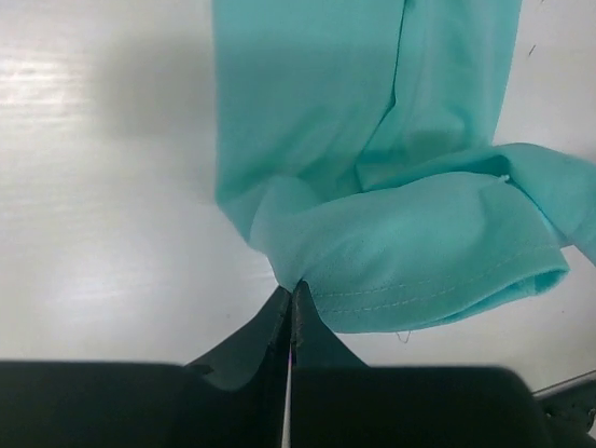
Tell me how far into the scene pixel (268, 317) sits, measured from the camera.
Options: 5.2 centimetres | 21.3 centimetres | 10.5 centimetres
10.5 centimetres
Which is closer to where the photo was taken from, pixel (509, 127) or pixel (143, 347)?
Options: pixel (509, 127) | pixel (143, 347)
pixel (143, 347)
Judging from the image, how far is pixel (568, 327) from pixel (143, 347)?
Options: 42.2 centimetres | 21.7 centimetres | 82.3 centimetres | 160.2 centimetres
42.2 centimetres
Which sits closer to the camera, pixel (365, 212) or pixel (525, 372), in this frame?
Options: pixel (365, 212) | pixel (525, 372)
pixel (365, 212)
Quick check: how far is pixel (268, 317) from pixel (509, 127)?
Options: 55.8 centimetres | 30.2 centimetres
30.2 centimetres
From the camera, how far is pixel (39, 333)?
Options: 42.9 centimetres | 24.3 centimetres
24.3 centimetres
